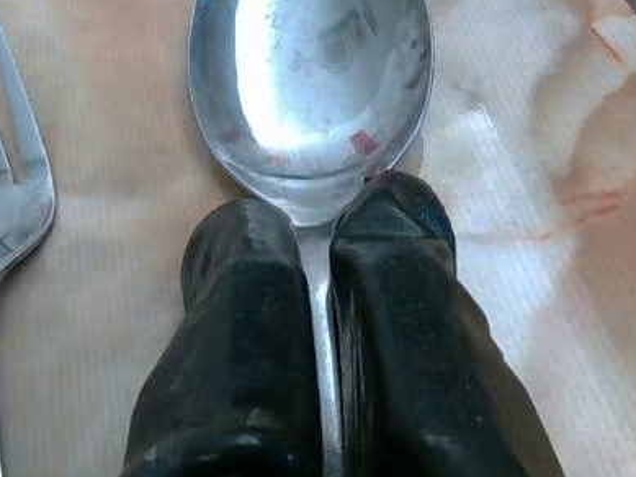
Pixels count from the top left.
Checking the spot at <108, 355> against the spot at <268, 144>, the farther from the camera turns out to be the spot at <268, 144>.
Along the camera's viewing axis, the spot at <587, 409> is 9 centimeters out.
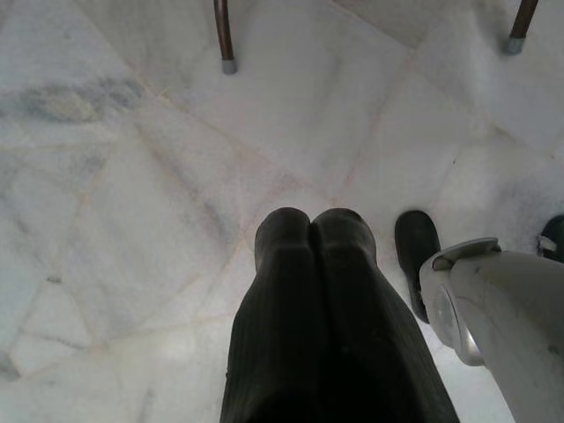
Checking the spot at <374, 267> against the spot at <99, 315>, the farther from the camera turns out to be the spot at <99, 315>.
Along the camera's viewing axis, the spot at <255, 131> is 63 centimeters out.
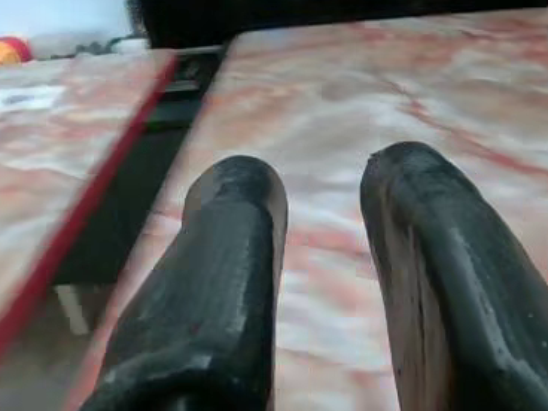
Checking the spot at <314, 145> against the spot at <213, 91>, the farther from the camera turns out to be the spot at <213, 91>.
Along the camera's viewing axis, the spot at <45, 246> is 42 centimeters out.
